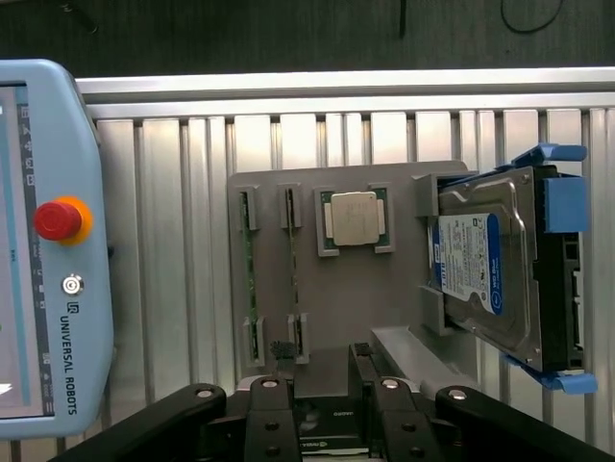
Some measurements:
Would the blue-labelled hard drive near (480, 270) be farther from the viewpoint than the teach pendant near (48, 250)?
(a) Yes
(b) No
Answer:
b
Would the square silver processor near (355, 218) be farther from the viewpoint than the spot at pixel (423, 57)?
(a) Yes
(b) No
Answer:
b
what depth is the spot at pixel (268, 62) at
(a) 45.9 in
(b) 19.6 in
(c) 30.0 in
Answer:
a
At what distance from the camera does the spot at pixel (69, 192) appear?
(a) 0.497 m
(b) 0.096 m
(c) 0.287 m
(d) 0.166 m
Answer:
c
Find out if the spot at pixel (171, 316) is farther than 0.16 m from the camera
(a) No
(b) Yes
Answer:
b
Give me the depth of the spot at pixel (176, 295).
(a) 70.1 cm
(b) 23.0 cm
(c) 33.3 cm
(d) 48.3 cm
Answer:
c
